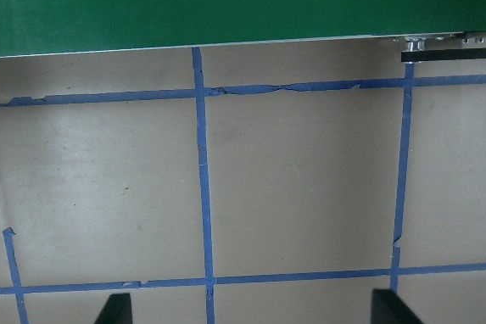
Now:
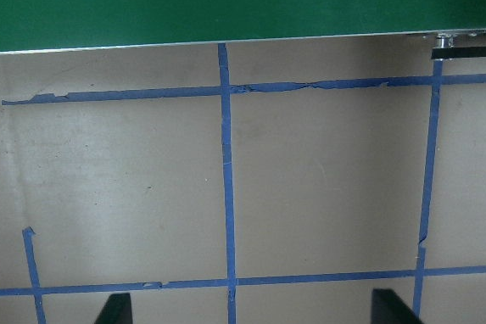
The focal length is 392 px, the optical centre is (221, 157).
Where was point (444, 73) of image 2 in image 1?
[415, 75]
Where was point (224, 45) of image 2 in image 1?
[198, 49]
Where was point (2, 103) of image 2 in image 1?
out of view
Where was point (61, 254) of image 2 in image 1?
[41, 253]
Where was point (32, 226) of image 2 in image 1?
[12, 226]
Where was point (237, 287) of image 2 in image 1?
[215, 285]
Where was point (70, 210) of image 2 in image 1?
[50, 211]
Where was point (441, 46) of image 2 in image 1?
[410, 49]
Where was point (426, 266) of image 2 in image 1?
[400, 265]
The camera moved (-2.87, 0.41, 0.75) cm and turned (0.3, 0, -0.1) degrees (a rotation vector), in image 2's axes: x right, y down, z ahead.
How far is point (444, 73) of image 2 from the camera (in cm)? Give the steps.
Match in image 1: (415, 75)
Lens distortion: small
Corrected for the turn = (415, 75) rotated by (-0.3, 0, 0.1) degrees = (415, 77)
Disparity in x = 415 - 444 = -29 px
Pixels from centre = 415 - 221 = 194 px
Depth = (focal length * move right - pixels from centre * move ahead) / disparity = (392 * (-2.87) - 194 * 0.75) / (-29) = (-1125.04 - 145.5) / (-29) = -1270.54 / (-29) = 43.8 cm
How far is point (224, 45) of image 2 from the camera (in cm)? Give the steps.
Match in image 1: (198, 49)
Lens distortion: small
Corrected for the turn = (198, 49) rotated by (-0.3, 0, 0.1) degrees = (198, 51)
Disparity in x = 198 - 224 = -26 px
Pixels from centre = 198 - 221 = -23 px
Depth = (focal length * move right - pixels from centre * move ahead) / disparity = (392 * (-2.87) - (-23) * 0.75) / (-26) = (-1125.04 - (-17.25)) / (-26) = -1107.79 / (-26) = 42.6 cm
